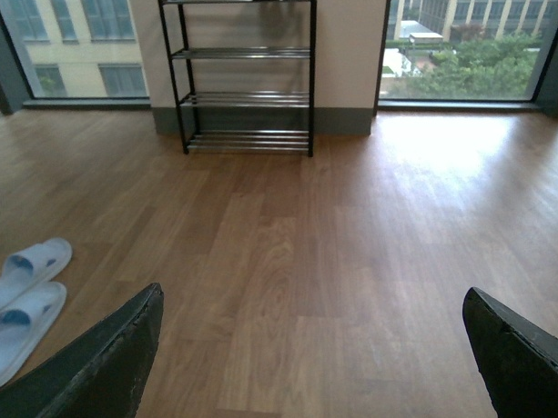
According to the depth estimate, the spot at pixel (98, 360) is 6.9 centimetres from the camera.
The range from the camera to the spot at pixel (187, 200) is 117.4 centimetres.
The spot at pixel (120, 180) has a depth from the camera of 129.6 centimetres.
